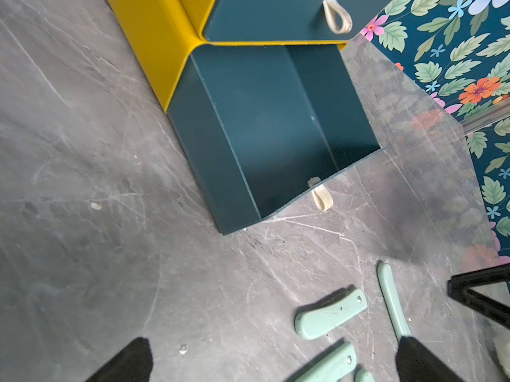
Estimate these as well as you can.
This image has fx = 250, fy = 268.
Along the tool axis, the drawer near 267,116 sits beyond the tool tip by 8.5 in.
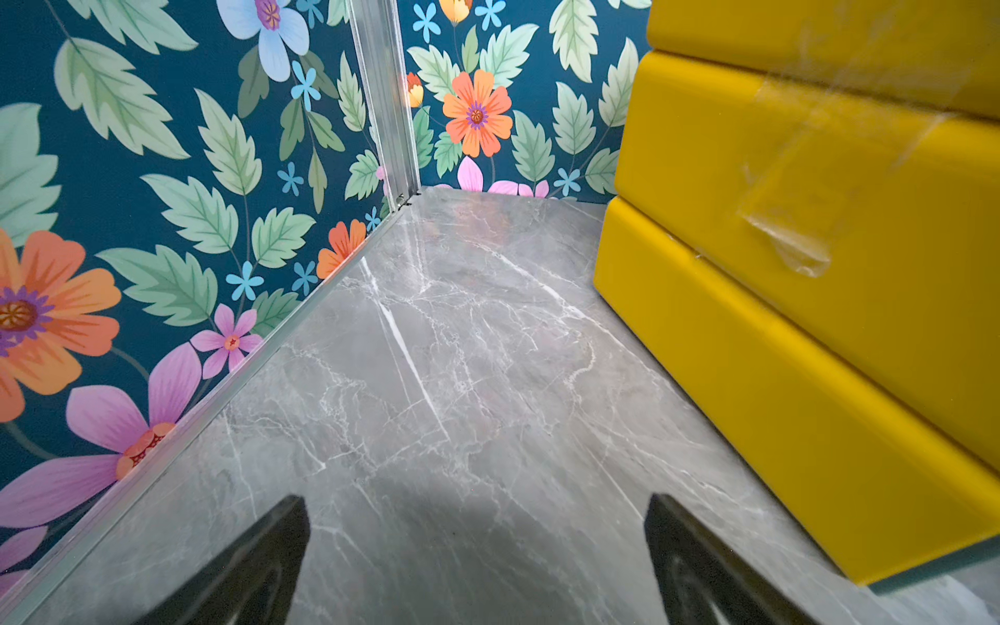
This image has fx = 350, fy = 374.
Along the tool axis, the bottom drawer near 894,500 sits beyond the tool tip by 0.8 in.
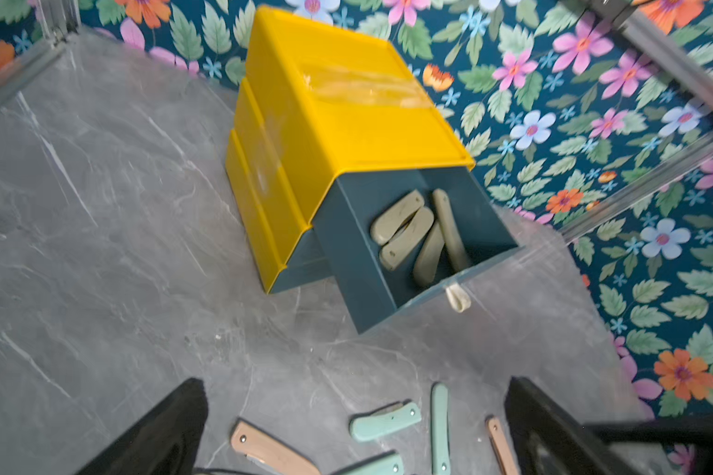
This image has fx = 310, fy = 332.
Along the tool axis, the mint-teal knife near 397,417 sits beyond the tool tip by 6.7 in.
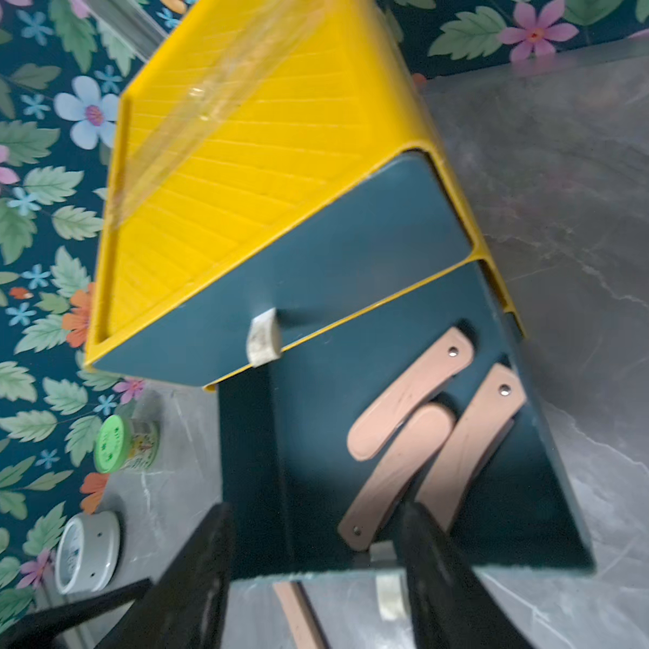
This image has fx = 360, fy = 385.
Along the tool axis, the bottom drawer near 291,406 sits beyond the tool tip by 6.1 in.
